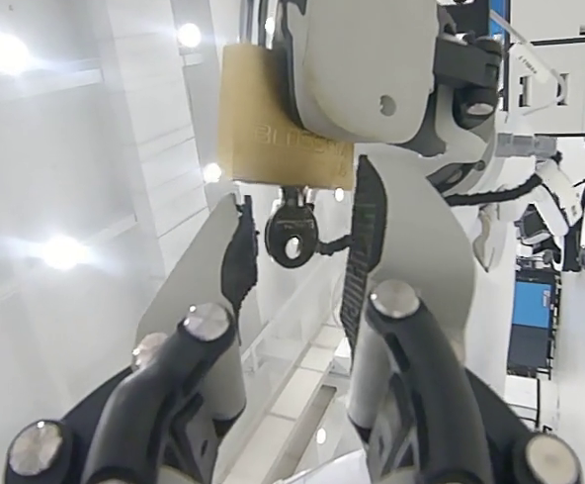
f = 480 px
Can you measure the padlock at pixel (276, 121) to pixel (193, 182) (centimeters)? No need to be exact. About 447 cm, straight-line.
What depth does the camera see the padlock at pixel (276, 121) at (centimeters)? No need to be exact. Close to 11 cm.
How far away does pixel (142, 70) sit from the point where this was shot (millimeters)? 3845 mm or so.
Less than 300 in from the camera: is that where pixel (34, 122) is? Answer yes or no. yes
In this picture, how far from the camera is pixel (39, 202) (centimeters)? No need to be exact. Looks like 348 cm.
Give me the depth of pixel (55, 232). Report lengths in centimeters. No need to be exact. It's about 363 cm away.
